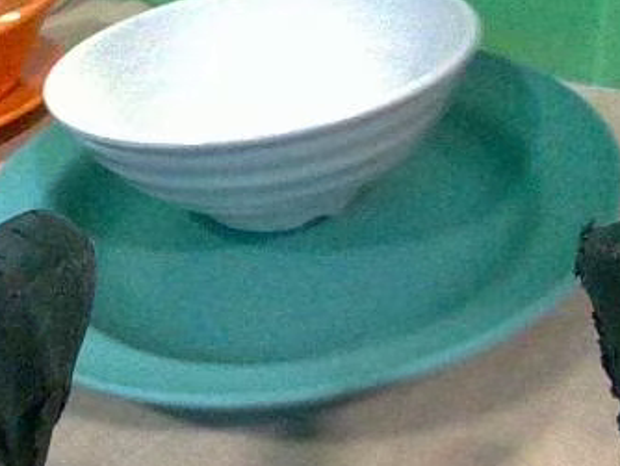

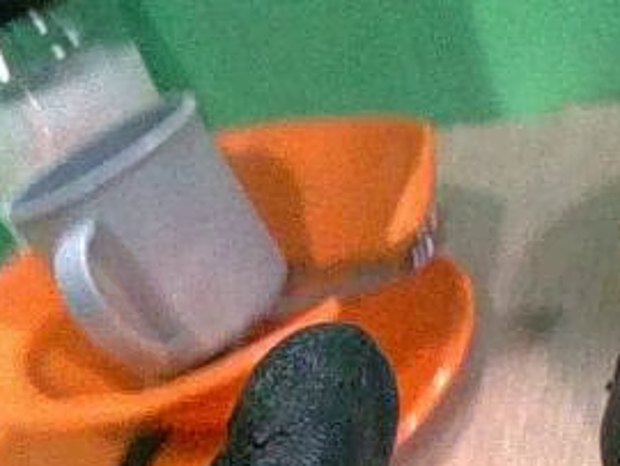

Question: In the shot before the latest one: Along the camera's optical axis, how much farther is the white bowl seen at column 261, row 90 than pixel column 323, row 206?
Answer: Roughly 0.070 m

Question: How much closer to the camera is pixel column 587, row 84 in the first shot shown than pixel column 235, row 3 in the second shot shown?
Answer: 0.155 m

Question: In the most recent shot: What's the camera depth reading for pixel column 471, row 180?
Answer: Roughly 0.431 m

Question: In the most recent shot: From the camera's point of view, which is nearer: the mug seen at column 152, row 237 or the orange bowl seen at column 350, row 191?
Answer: The mug

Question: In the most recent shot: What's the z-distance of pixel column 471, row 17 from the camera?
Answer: Roughly 0.451 m

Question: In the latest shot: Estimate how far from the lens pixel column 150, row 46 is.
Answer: Roughly 0.524 m

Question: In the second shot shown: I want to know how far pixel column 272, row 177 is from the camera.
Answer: Roughly 0.404 m

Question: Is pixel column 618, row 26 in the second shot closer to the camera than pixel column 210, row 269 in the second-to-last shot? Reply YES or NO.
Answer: NO

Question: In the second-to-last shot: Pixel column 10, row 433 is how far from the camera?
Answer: Roughly 0.072 m

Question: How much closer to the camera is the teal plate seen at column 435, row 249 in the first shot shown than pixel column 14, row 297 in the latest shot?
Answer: 0.123 m

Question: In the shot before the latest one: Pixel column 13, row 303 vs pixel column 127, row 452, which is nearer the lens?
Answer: Pixel column 13, row 303

